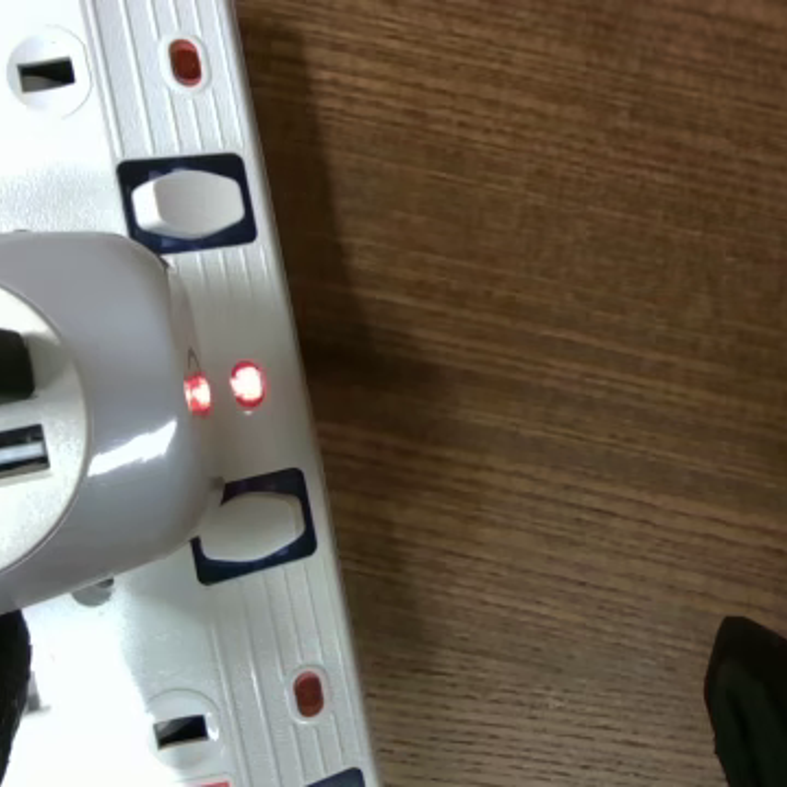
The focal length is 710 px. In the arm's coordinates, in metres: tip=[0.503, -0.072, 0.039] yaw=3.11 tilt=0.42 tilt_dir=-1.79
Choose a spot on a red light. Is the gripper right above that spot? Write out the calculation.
Red light: at (248, 379)
Spot straight below the gripper: (356, 593)
Offset right in the picture ~ -0.018 m
Offset up in the picture ~ 0.036 m
Picture right, in the arm's axes = (cos(yaw), sin(yaw)) = (cos(3.11), sin(3.11)) = (-1.000, 0.032)
Picture up, in the arm's axes = (-sin(yaw), cos(yaw)) = (-0.032, -1.000)
Move = offset right * picture right + offset up * picture up = -0.018 * (-1.000, 0.032) + 0.036 * (-0.032, -1.000) = (0.017, -0.037) m
Target = tip + move = (0.503, -0.072) + (0.017, -0.037) = (0.520, -0.109) m
Length of the move = sqrt(0.017**2 + (-0.037)**2) = 0.041 m
Lined up (within 0.02 m)? 0.041 >= 0.02, so no
